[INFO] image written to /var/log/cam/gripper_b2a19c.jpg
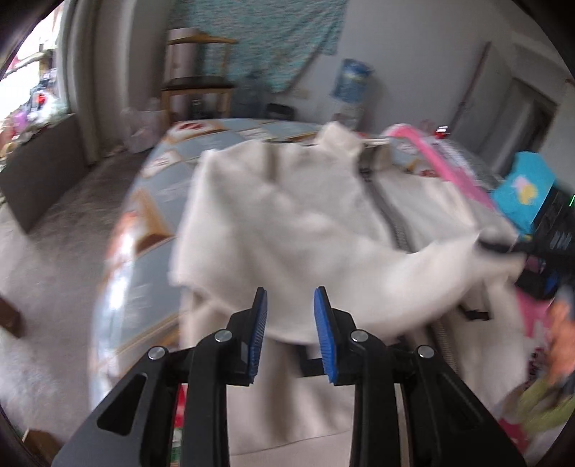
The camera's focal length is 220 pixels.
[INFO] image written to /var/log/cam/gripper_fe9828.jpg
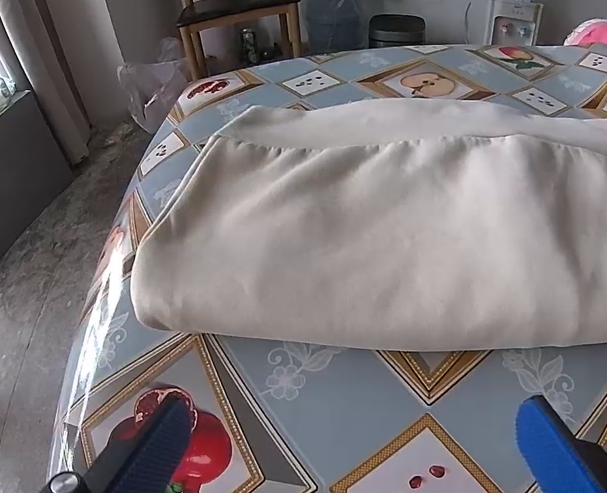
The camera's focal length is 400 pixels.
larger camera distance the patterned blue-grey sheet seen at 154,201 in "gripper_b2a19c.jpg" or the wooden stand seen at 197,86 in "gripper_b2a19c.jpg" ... the wooden stand
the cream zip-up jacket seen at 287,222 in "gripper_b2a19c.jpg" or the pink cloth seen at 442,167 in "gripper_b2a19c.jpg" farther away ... the pink cloth
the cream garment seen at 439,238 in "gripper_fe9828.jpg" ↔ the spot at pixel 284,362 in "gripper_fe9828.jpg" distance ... 119 millimetres
